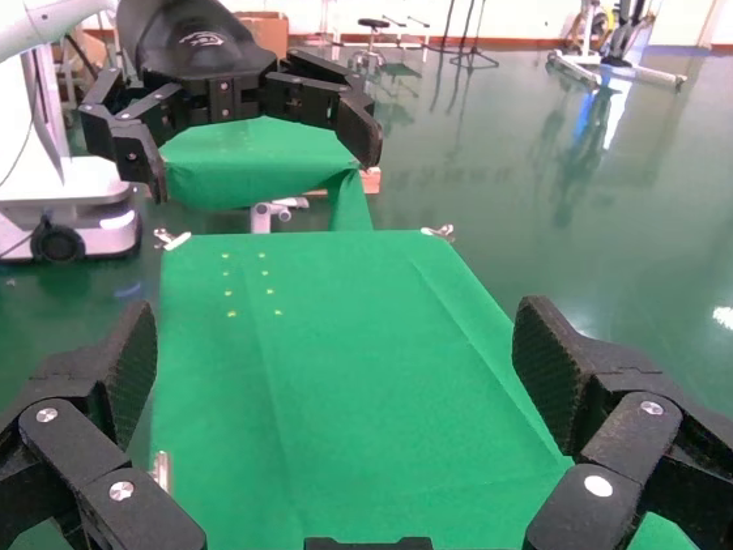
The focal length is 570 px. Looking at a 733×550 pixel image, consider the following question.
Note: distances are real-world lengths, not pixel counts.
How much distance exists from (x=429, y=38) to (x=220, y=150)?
12.342 feet

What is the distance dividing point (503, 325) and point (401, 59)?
420.2 centimetres

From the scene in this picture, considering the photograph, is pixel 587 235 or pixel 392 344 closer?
pixel 392 344

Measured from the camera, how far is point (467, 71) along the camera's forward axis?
4455 millimetres

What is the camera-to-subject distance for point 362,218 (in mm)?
1477

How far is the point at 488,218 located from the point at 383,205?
44.1cm

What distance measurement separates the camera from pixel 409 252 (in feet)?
3.55

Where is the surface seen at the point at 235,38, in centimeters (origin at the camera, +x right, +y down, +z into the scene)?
(-7.4, -13.4, 31.8)

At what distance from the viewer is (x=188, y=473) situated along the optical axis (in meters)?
0.63

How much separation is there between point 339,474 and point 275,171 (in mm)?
961

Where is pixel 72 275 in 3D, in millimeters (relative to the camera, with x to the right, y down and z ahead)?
(-963, -1, 1768)

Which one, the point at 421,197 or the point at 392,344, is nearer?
the point at 392,344

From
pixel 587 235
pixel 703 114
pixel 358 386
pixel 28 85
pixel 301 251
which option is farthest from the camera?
pixel 703 114

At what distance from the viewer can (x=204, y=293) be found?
3.015 feet

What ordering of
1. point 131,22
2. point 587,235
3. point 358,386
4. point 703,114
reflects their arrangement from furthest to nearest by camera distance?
1. point 703,114
2. point 587,235
3. point 358,386
4. point 131,22

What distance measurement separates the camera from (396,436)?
70.5cm

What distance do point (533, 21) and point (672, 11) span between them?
128.8cm

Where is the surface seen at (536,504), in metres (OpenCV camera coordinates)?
(0.184, 0.252, 0.644)

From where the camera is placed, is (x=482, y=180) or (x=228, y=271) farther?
(x=482, y=180)

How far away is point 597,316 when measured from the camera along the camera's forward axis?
194.9cm

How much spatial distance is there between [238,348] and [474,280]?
43.4 cm

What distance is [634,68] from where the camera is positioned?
4635mm

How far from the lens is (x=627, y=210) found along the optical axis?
261.1 cm
